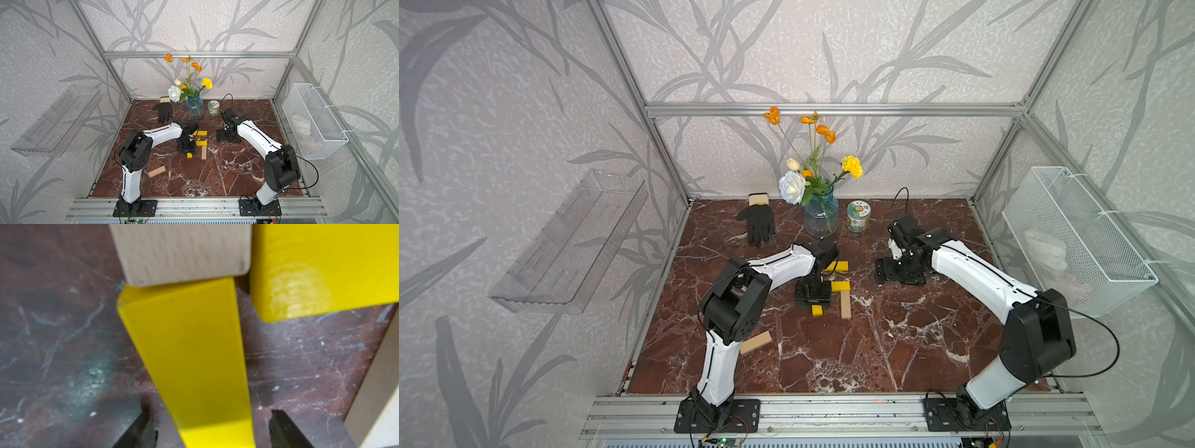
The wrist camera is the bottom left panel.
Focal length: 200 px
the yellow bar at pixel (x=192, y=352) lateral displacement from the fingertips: left 0.6 cm
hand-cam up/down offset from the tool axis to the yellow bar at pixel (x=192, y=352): up 5.1 cm
